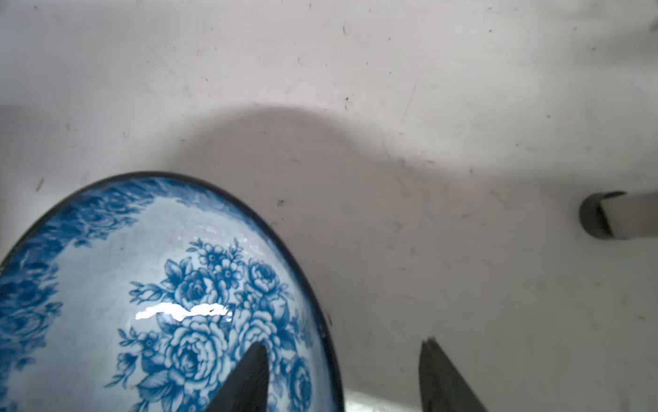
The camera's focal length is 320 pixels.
Measured point to point, the blue-floral bowl at (128, 314) and the point at (238, 364) are 0.070 meters apart.
Comparing the point at (20, 3) with the blue-floral bowl at (128, 314), the nearer to the camera is the blue-floral bowl at (128, 314).
Between the point at (543, 409) and the point at (238, 364), the one more in the foreground is the point at (238, 364).
From where the picture was taken, the point at (32, 242) is about 0.103 meters away.
